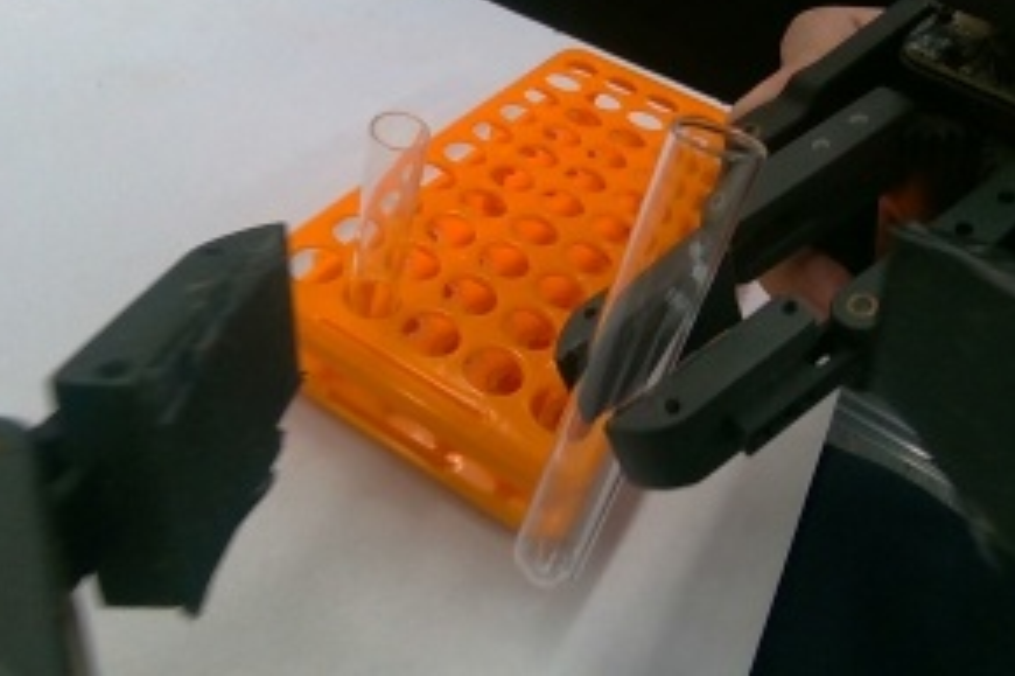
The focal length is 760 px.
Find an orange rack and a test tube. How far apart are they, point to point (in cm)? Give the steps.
Orange rack: pixel (439, 376), depth ≈ 21.7 cm
Test tube: pixel (712, 159), depth ≈ 11.1 cm
Difference across the image ≈ 6.9 cm
Depth difference = 21.7 − 11.1 = 10.6 cm
Total distance = √(difference across the image² + depth difference²) = √(6.9² + 10.6²) = 12.6 cm
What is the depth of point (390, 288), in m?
0.225
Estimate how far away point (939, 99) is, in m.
0.153
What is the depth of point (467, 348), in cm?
22.8
